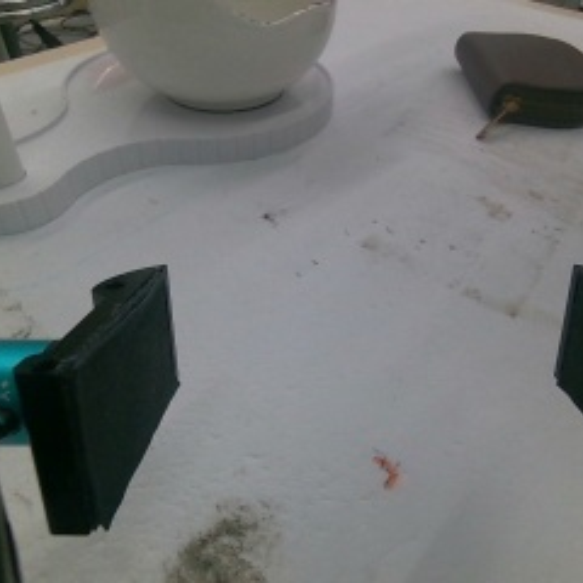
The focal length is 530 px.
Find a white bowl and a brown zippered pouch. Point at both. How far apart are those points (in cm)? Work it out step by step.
White bowl: at (219, 52), depth ≈ 26.1 cm
Brown zippered pouch: at (538, 81), depth ≈ 33.5 cm
Difference across the image ≈ 18.9 cm
Depth difference = 33.5 − 26.1 = 7.4 cm
Distance = √(difference across the image² + depth difference²) = √(18.9² + 7.4²) = 20.3 cm
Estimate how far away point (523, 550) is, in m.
0.146
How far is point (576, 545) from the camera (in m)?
0.148
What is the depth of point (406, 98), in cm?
37.4
